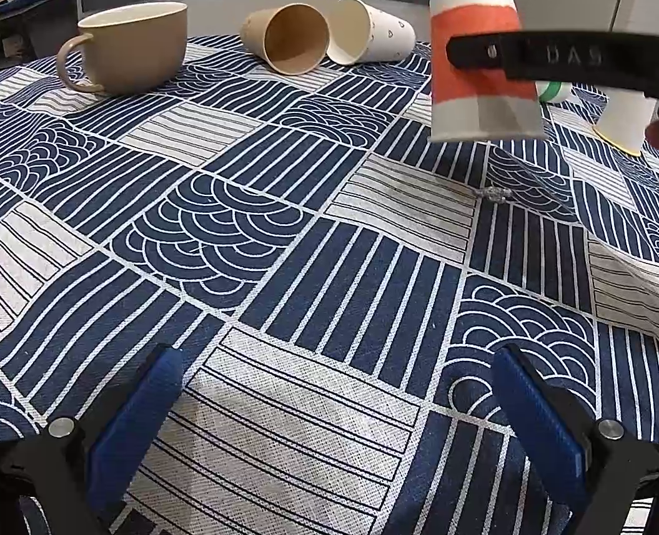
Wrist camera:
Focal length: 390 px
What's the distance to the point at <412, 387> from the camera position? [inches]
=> Its depth is about 5.0 inches.
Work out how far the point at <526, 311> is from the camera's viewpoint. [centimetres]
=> Looks like 15.6 centimetres.
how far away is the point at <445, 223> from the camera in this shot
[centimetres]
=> I'd estimate 19.3 centimetres.
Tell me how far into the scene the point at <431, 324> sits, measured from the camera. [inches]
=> Looks like 5.8 inches.
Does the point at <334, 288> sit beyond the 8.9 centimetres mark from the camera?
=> Yep
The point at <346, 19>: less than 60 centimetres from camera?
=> Yep
